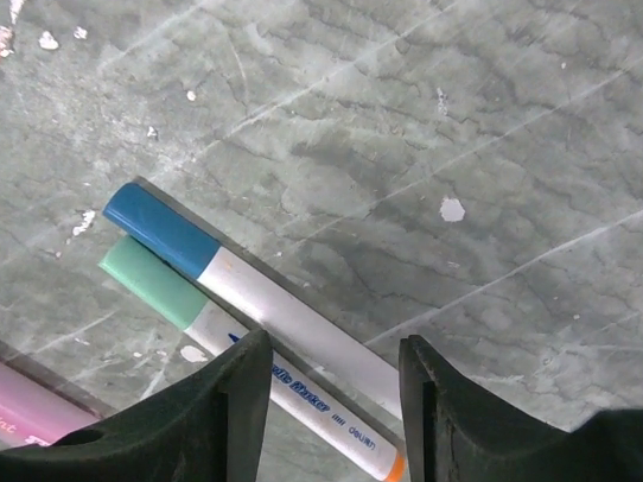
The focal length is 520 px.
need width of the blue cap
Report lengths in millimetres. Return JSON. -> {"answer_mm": 12}
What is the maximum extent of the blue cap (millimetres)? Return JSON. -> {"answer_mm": 30}
